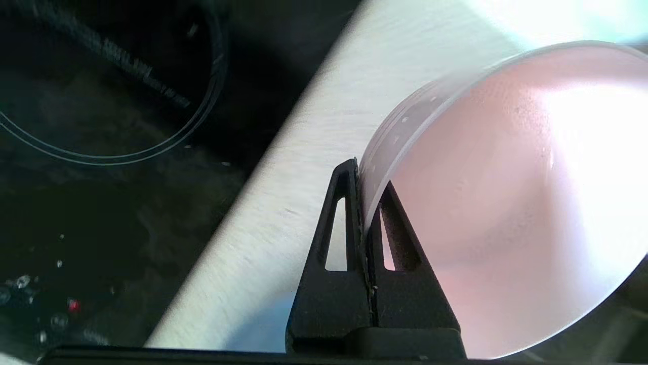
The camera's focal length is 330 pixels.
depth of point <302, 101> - 305 millimetres.
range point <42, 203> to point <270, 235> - 187 millimetres.
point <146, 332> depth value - 288 millimetres.
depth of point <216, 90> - 289 millimetres.
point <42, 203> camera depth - 266 millimetres.
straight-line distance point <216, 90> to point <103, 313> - 214 millimetres.
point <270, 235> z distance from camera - 304 millimetres.
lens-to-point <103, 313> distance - 279 millimetres.
